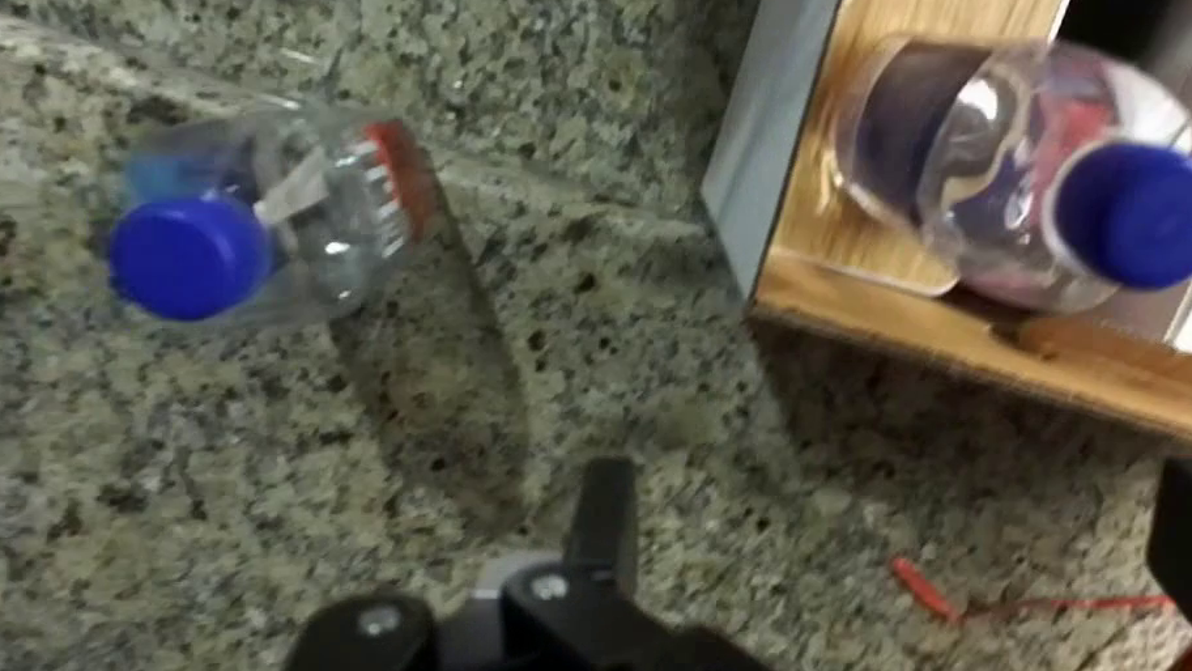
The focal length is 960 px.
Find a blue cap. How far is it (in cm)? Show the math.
Position in the image: (190, 255)
Edge pixels: (190, 199), (190, 319)
Size in the image = 319 - 199 = 120 px
Physical size ~ 2.9 cm
Depth = focal length * physical size / size in the image = 960 * 2.9 / 120 = 23.2 cm
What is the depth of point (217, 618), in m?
0.458
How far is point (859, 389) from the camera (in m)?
0.453
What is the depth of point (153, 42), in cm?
47.4
